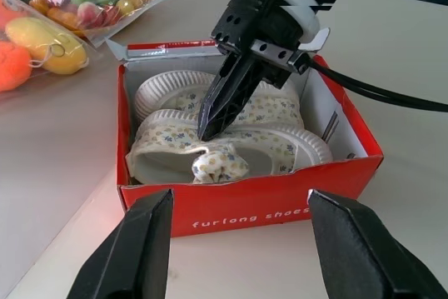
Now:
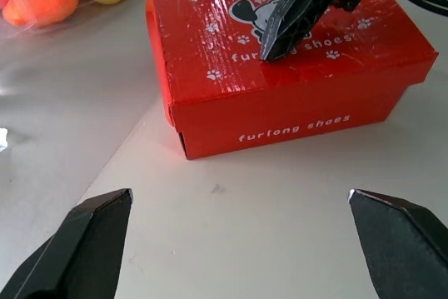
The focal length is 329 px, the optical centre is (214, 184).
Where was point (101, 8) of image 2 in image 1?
[55, 78]
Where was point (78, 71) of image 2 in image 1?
[25, 142]
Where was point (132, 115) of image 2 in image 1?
[80, 192]
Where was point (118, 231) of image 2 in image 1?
on the gripper
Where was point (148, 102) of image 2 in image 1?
[98, 177]
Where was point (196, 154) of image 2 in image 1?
hidden
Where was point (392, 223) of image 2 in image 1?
on the gripper
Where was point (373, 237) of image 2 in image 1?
on the gripper
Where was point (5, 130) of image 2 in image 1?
out of view
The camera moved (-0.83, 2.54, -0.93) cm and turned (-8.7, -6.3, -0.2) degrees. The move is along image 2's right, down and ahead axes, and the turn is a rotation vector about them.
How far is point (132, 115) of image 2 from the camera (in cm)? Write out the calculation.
In image 1: (80, 192)
Lens distortion: small
Corrected for the turn = (80, 192) rotated by (8.7, 6.3, 0.2) degrees = (120, 142)
Shift in y = 142 − 115 = 27 px
Pixels from centre = 142 − 184 = -42 px
Depth = (focal length × move down − pixels from centre × move ahead) ÷ shift = (329 × 2.54 − (-42) × (-0.93)) ÷ 27 = (835.66 − 39.06) ÷ 27 = 796.6 ÷ 27 = 29.5 cm
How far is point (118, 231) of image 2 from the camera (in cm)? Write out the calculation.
In image 1: it moves with the camera, so can't triangulate
Estimated depth ≈ 8.9 cm
